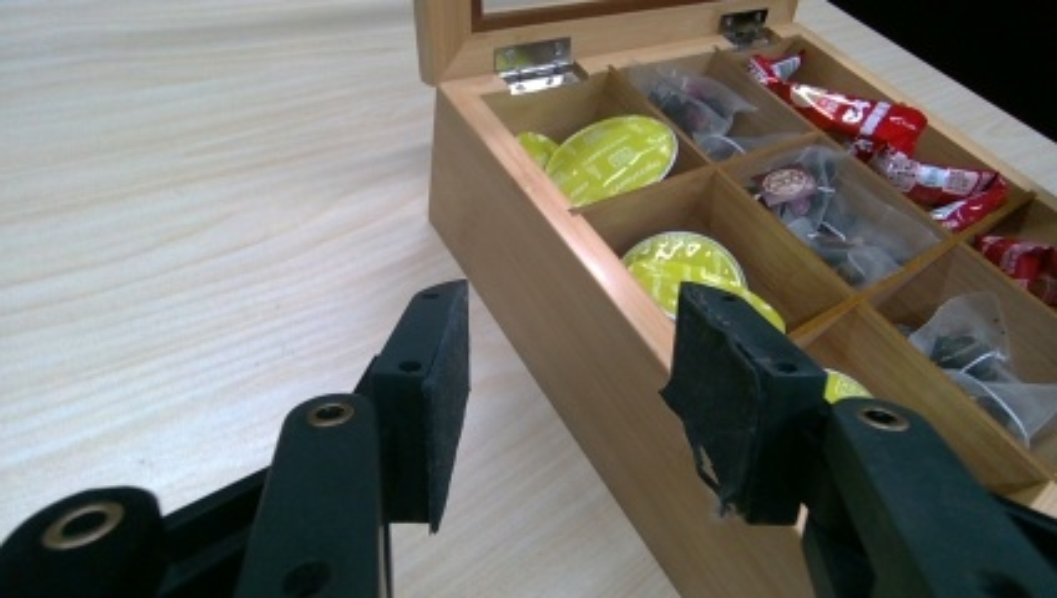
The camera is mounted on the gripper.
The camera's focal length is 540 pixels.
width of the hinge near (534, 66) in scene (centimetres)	2.0
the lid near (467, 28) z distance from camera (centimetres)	20.5
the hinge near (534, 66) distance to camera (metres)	0.228
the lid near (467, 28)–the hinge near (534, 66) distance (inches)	1.4
